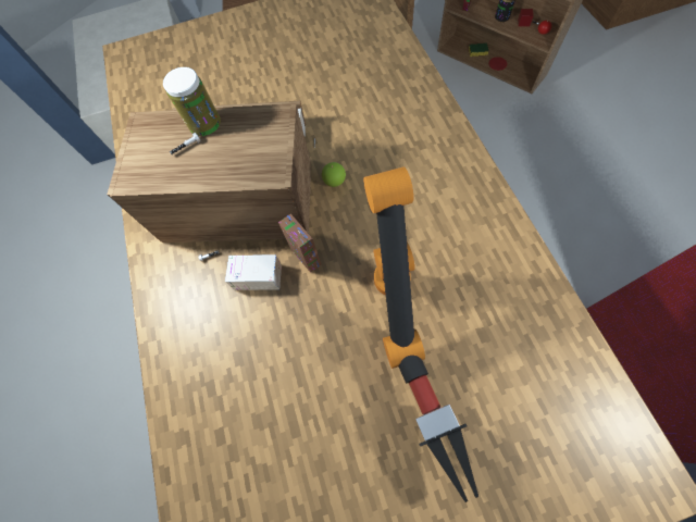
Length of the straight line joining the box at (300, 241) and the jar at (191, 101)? 0.379 metres
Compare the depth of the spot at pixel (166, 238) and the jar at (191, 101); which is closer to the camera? the jar at (191, 101)
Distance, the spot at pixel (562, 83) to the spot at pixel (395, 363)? 2.082 metres
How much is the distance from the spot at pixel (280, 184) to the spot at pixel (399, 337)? 0.424 metres
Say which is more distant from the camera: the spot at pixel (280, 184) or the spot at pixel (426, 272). the spot at pixel (426, 272)
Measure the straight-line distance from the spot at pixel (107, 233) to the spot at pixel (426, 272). 1.718 metres
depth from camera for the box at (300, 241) 0.904 metres
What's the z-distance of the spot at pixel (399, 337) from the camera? 0.837 metres
